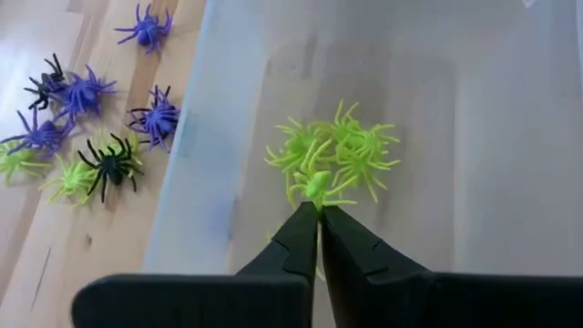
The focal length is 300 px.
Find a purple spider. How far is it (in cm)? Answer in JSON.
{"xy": [158, 119], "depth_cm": 16.2}
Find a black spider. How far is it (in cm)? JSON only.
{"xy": [114, 167], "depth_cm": 15.4}
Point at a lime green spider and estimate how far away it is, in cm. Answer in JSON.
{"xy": [19, 162], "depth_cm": 16.1}
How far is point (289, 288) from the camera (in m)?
0.03
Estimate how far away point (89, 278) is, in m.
0.15
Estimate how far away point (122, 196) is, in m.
0.15
